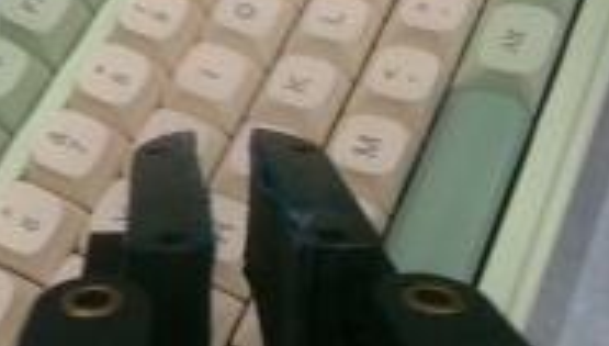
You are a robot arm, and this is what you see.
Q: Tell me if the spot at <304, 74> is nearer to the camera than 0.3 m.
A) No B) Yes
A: B
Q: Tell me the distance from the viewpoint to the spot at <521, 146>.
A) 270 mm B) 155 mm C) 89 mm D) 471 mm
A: B
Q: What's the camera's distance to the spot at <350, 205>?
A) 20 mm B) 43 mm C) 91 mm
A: C
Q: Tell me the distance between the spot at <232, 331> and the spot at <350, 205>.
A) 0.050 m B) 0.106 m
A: A
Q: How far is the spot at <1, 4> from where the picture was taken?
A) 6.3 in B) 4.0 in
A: A
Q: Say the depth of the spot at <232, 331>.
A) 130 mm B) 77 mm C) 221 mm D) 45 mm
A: A
